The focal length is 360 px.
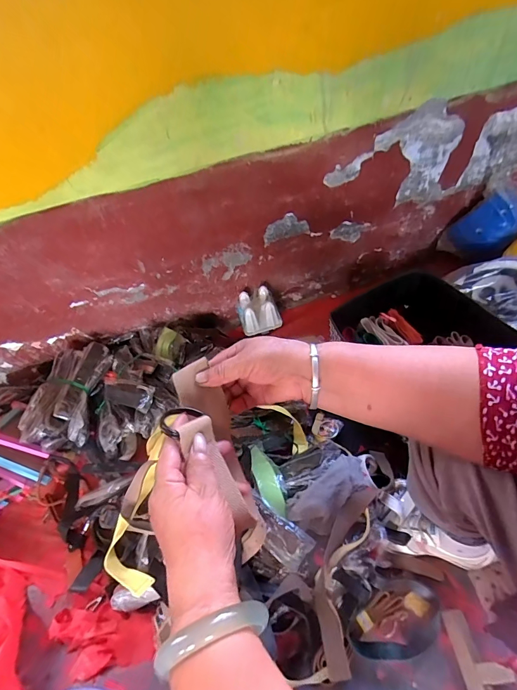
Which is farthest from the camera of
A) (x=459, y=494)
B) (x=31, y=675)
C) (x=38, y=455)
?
(x=38, y=455)

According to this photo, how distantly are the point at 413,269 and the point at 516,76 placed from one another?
537 mm

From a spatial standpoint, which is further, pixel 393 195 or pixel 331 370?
pixel 393 195

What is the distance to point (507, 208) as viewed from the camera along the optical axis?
1.027 meters

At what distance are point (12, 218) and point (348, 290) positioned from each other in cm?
97.9

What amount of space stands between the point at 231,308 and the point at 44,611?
0.873 meters

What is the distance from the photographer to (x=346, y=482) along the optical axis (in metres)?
0.621

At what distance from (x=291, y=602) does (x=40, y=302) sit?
956mm

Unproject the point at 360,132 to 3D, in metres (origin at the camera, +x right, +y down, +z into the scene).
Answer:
(0.257, -0.535, 0.901)

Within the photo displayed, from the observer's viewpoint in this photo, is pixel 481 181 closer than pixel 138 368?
No

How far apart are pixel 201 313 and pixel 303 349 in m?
0.855

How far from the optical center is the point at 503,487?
0.352 m

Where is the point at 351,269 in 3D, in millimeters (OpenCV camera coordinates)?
(310, -249, 1184)

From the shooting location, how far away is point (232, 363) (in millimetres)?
354

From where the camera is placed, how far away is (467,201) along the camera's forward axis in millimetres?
1090

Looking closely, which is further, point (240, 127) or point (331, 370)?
point (240, 127)

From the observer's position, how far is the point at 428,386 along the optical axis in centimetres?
31.6

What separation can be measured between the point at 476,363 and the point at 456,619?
1.775 ft

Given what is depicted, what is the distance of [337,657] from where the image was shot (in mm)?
542

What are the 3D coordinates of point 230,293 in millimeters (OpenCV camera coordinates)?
(-88, -164, 1135)

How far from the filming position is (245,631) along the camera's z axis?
0.223 m

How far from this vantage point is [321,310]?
1.238m

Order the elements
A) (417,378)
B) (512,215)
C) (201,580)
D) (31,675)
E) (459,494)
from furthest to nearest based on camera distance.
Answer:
(512,215) → (31,675) → (459,494) → (417,378) → (201,580)
